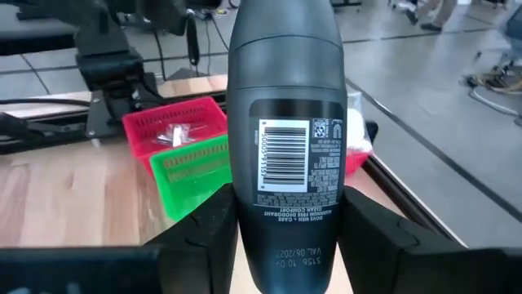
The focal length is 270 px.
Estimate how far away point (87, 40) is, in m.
0.378
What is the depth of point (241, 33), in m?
0.087
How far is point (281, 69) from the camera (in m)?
0.080
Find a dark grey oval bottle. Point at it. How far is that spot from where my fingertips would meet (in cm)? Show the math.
Where the fingertips would meet: pixel (287, 193), depth ~ 10.9 cm
Dark grey oval bottle: pixel (287, 89), depth ~ 8.0 cm
Forward = object depth - fingertip depth = 8.0 - 10.9 = -2.9 cm
Right of the fingertips ~ -0.3 cm
Down from the fingertips ~ -3.6 cm
Total distance = sqrt(forward**2 + right**2 + down**2) = sqrt((-2.9)**2 + (-0.3)**2 + (-3.6)**2) = 4.6 cm
